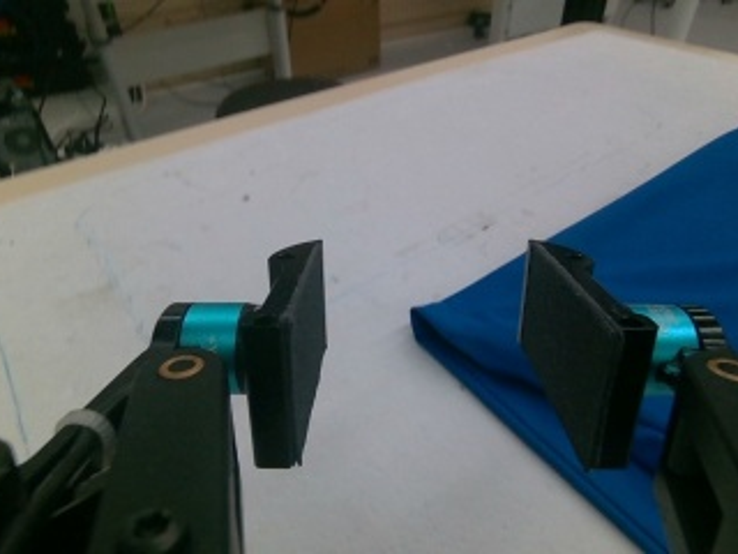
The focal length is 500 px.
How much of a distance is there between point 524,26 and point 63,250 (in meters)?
2.27

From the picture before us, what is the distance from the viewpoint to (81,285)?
0.856 ft

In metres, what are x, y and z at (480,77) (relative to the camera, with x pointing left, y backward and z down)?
(-0.109, -0.483, -0.194)

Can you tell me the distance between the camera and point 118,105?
5.216 feet

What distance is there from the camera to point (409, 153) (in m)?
0.36

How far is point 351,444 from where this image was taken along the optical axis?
186 millimetres

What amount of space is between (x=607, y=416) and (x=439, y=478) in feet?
0.36

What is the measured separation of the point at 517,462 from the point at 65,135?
1984 millimetres

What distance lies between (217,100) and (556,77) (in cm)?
198.1

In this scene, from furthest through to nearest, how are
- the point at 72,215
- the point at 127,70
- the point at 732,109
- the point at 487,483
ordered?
the point at 127,70 > the point at 732,109 > the point at 72,215 > the point at 487,483

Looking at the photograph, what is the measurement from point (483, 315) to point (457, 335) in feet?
0.07

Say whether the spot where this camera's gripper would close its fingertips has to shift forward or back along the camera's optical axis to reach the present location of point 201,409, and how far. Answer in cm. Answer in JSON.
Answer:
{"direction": "back", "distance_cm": 4.9}

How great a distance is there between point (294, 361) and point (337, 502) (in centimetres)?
10.8

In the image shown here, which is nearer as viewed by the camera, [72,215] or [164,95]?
[72,215]

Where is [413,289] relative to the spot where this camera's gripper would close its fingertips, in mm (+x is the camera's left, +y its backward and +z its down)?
(-10, -139, 4)

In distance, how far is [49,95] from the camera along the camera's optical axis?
205.0 centimetres

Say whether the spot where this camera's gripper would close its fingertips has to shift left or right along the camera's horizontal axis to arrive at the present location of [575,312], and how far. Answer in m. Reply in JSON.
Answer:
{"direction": "right", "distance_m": 0.024}

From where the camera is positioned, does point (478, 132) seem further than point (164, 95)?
No

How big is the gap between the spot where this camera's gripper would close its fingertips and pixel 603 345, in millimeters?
43

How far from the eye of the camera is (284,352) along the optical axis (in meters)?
0.08

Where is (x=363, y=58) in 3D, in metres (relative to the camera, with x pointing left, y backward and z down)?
(0.027, -2.448, -1.068)

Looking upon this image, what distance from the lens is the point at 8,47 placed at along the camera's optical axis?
1.96 metres

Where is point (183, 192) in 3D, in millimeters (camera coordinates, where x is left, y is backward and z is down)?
(121, -330, -55)

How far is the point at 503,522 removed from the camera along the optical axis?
0.532ft

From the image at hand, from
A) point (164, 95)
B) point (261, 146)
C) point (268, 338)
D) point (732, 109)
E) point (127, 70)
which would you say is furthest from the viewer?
point (164, 95)

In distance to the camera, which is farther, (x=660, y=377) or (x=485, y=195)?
(x=485, y=195)

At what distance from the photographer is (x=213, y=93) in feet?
7.44
